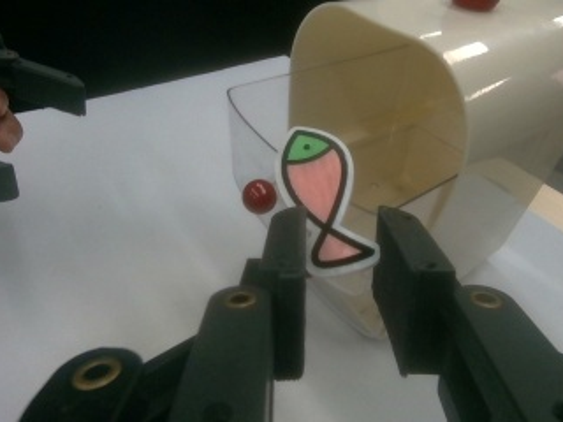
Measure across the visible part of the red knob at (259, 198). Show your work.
Real span ≈ 1.6 cm
Edge pixels: (259, 180), (259, 213)
Span in the image = 213 − 180 = 33 px
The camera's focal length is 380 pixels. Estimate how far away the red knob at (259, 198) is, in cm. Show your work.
Distance = focal length × real span ÷ span in the image = 380 × 1.6 ÷ 33 = 18.4 cm
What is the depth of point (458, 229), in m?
0.219
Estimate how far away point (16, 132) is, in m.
0.235
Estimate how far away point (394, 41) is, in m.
0.269
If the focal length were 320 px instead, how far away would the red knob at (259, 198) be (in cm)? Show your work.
Distance = focal length × real span ÷ span in the image = 320 × 1.6 ÷ 33 = 15.5 cm
